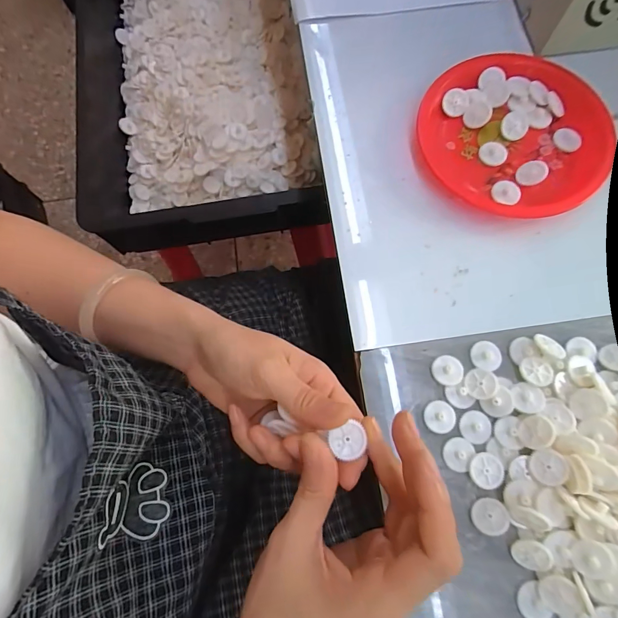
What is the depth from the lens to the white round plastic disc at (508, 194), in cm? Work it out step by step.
Edges: (490, 193), (521, 193)
True size across the view ≈ 2.5 cm
Size in pixels = 521 − 490 = 31 px
Focal length ≈ 390 px
Distance from the camera = focal length × true size / size in pixels = 390 × 2.5 / 31 = 31.5 cm
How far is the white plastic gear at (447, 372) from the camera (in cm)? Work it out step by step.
Edges: (431, 370), (464, 370)
True size across the view ≈ 2.4 cm
Size in pixels = 464 − 431 = 33 px
Distance from the camera = focal length × true size / size in pixels = 390 × 2.4 / 33 = 28.4 cm
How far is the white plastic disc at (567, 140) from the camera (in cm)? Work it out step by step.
Edges: (552, 140), (581, 140)
True size across the view ≈ 2.4 cm
Size in pixels = 581 − 552 = 29 px
Distance from the camera = focal length × true size / size in pixels = 390 × 2.4 / 29 = 32.3 cm
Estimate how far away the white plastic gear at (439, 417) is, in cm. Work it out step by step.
Edges: (440, 400), (440, 434)
True size across the view ≈ 2.4 cm
Size in pixels = 434 − 400 = 34 px
Distance from the camera = focal length × true size / size in pixels = 390 × 2.4 / 34 = 27.5 cm
